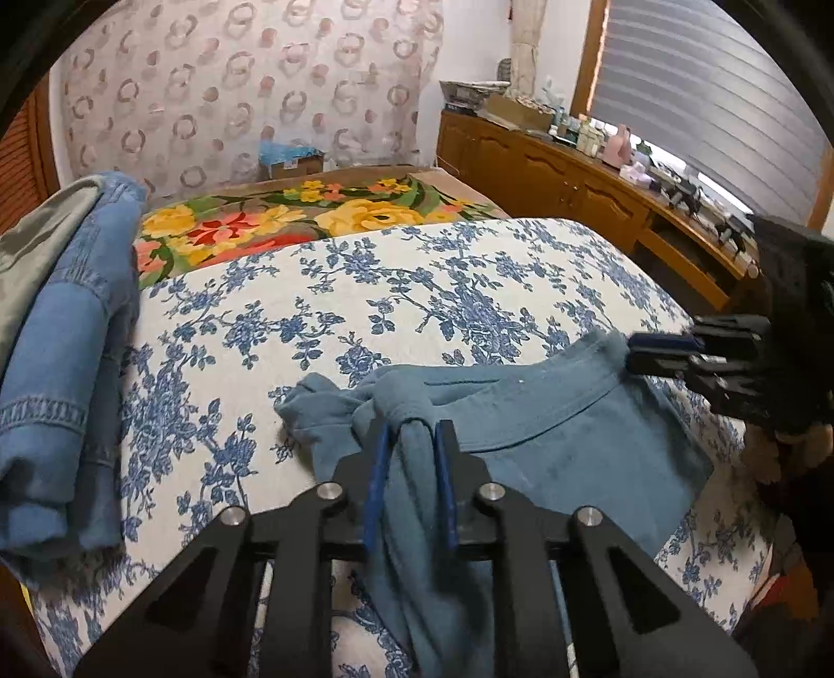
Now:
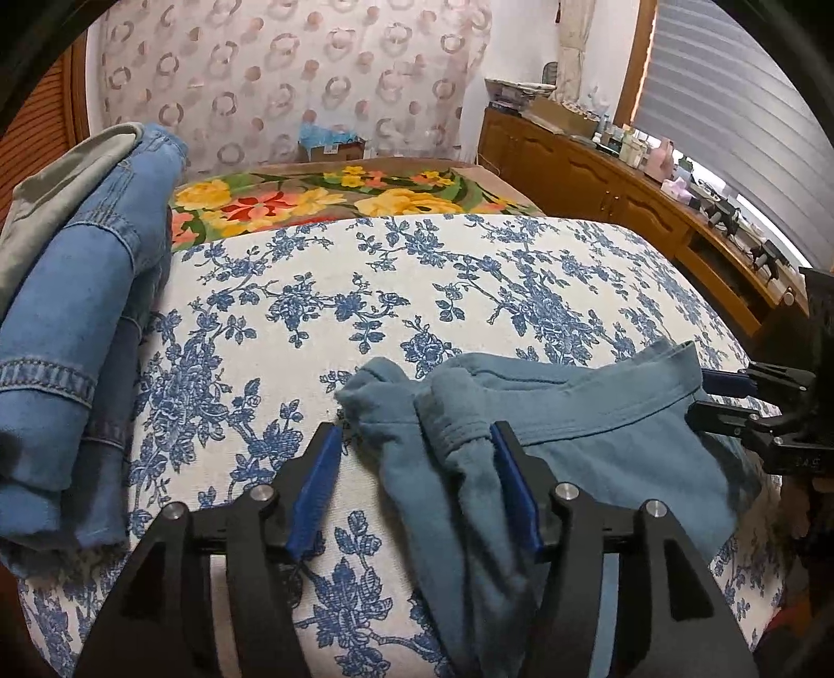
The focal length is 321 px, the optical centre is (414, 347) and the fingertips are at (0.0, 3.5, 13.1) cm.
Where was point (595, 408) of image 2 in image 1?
[524, 406]
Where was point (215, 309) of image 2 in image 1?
[180, 340]
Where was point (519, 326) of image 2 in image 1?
[447, 331]
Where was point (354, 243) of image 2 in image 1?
[297, 268]
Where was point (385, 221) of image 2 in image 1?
[326, 244]
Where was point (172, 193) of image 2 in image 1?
[136, 230]
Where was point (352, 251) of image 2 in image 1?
[296, 276]
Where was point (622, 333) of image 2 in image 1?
[556, 326]
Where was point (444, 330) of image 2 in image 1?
[375, 343]
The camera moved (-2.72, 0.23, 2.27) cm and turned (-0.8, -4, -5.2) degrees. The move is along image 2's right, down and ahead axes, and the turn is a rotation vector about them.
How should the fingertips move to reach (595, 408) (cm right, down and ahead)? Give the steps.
In image 1: (524, 406)
Lens distortion: too large to triangulate
Depth by eye ≈ 14.1 cm
Right of the camera ≈ 9.1 cm
Down from the camera ≈ 3.1 cm
From the fingertips = (right, down, depth) − fingertips = (9.1, 3.1, 14.1) − (0.0, 3.5, 13.1) = (9.1, -0.4, 1.0) cm
Between the fingers? no
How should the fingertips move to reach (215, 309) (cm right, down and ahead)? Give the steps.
In image 1: (180, 340)
Lens distortion: too large to triangulate
Depth by eye ≈ 17.1 cm
Right of the camera ≈ -12.4 cm
Down from the camera ≈ -2.4 cm
From the fingertips = (right, down, depth) − fingertips = (-12.4, -2.4, 17.1) − (0.0, 3.5, 13.1) = (-12.4, -5.9, 4.0) cm
Between the fingers? no
